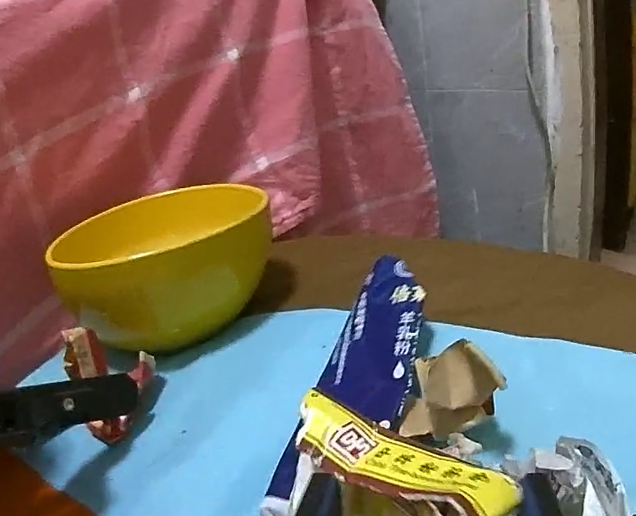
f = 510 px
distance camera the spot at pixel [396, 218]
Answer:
61.3 cm
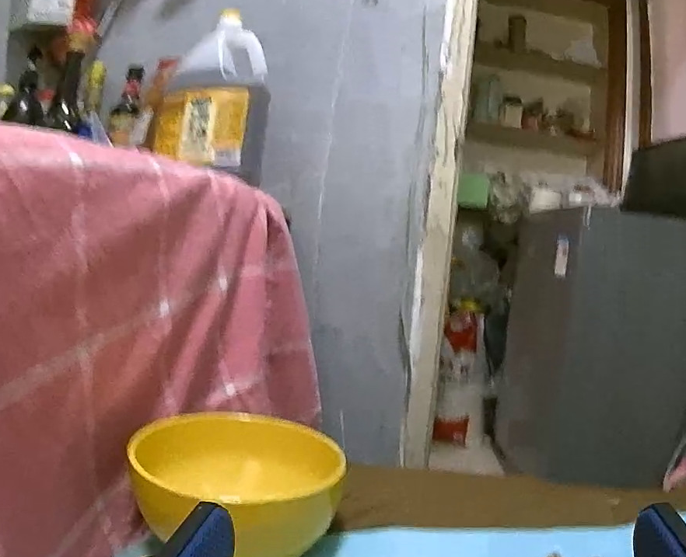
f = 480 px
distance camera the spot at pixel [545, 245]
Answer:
125.5 cm
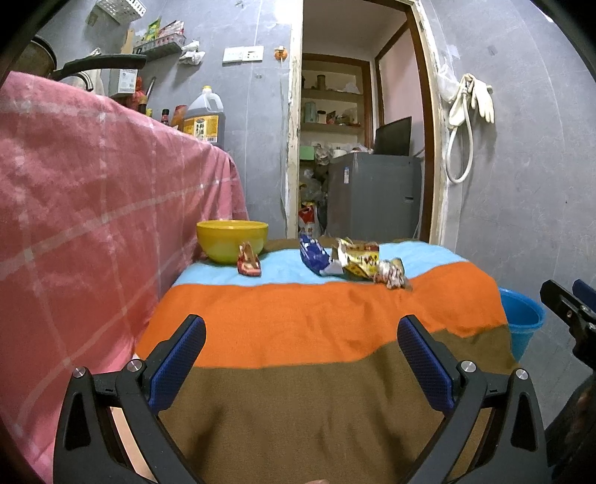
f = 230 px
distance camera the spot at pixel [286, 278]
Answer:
33.9 cm
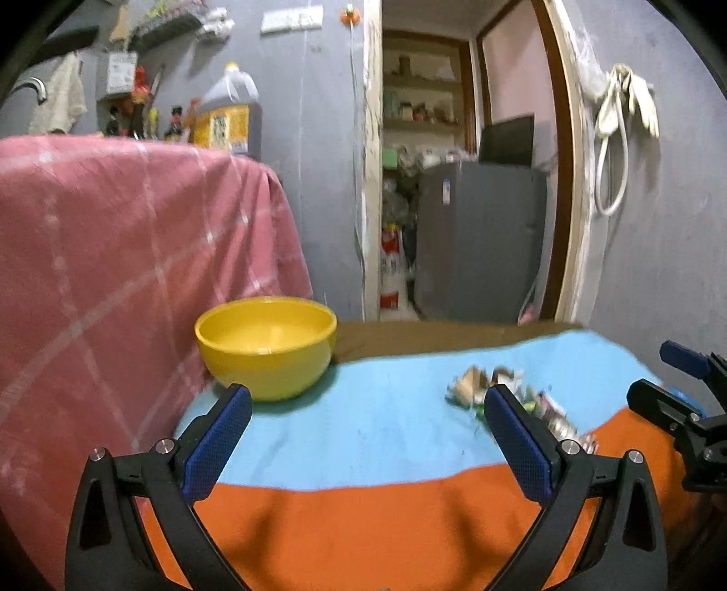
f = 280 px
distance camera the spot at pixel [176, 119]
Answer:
48.6 cm
